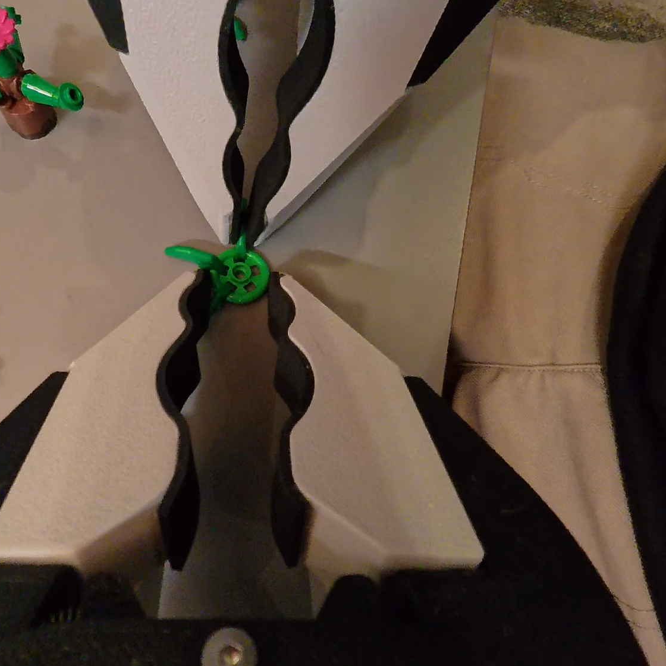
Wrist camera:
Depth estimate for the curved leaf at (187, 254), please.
14.1 cm
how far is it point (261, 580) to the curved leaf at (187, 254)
9.8 cm
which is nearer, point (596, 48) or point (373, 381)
point (373, 381)
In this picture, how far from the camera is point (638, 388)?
19.1 cm
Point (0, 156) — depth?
13.7 cm
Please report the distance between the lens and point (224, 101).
10.0 cm
